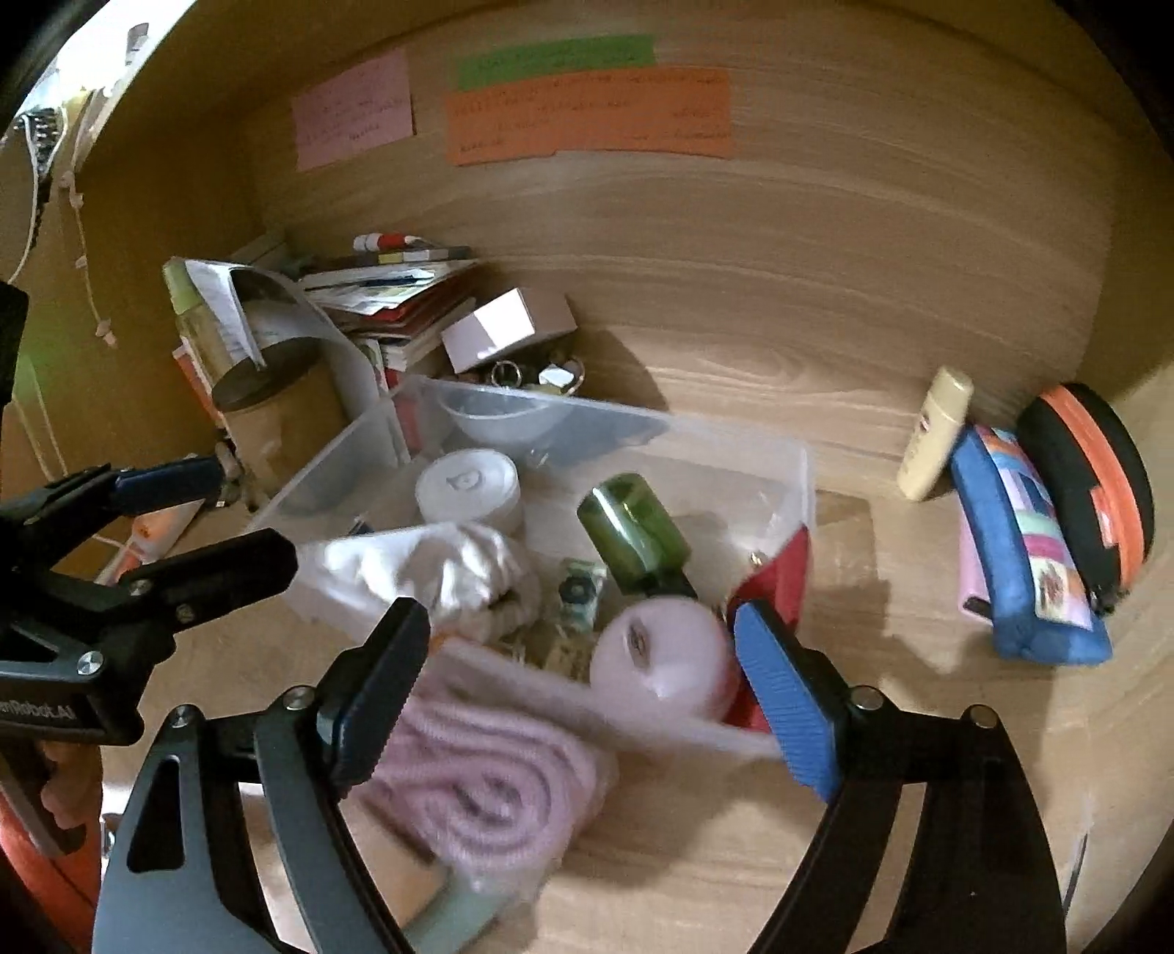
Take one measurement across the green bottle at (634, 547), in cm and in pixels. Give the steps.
Physical size ≈ 4.0 cm
Edge pixels: (606, 565), (674, 524)
Size in the image = √((674 − 606)² + (565 − 524)²) = 79 px
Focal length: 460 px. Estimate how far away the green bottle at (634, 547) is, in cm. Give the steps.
Distance = focal length × physical size ÷ size in the image = 460 × 4.0 ÷ 79 = 23.3 cm
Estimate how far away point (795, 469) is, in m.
0.222
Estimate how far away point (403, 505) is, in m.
0.296
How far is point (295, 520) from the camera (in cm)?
21.3
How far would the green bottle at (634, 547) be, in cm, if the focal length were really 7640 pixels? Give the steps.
Distance = focal length × physical size ÷ size in the image = 7640 × 4.0 ÷ 79 = 386.8 cm
